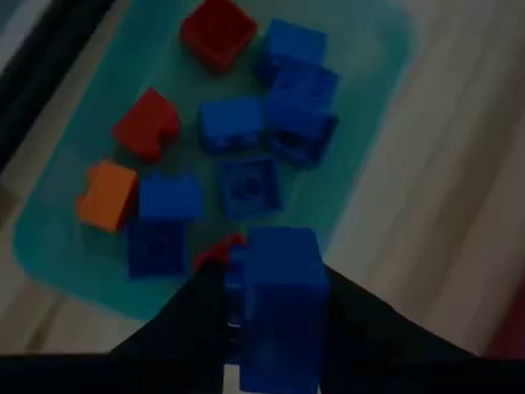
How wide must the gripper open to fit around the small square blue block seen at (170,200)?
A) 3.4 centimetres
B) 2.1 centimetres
B

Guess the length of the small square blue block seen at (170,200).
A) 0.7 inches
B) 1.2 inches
B

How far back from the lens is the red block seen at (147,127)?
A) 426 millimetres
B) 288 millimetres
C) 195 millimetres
C

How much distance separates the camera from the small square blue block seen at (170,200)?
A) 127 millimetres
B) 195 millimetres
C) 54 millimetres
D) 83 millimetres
B

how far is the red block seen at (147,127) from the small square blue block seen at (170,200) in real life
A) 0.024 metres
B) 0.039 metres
B

